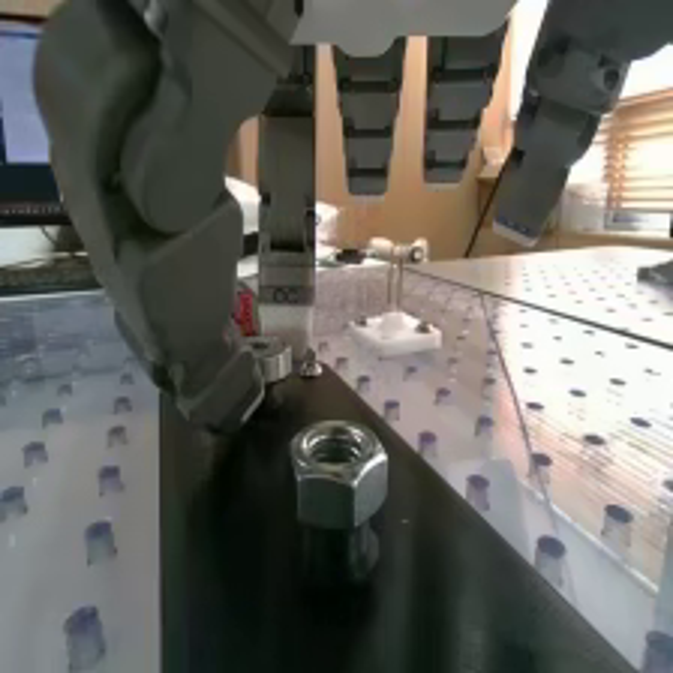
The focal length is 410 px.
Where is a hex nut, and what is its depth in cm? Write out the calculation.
Pixel: (341, 467)
Opposite edges: (295, 474), (386, 474)
Size in pixels = 386 − 295 = 91 px
Actual size ≈ 1.8 cm
Depth = focal length × actual size / size in pixels = 410 × 1.8 / 91 = 8.1 cm
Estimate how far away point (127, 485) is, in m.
0.120
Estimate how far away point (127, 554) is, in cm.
9.6
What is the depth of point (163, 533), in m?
0.091
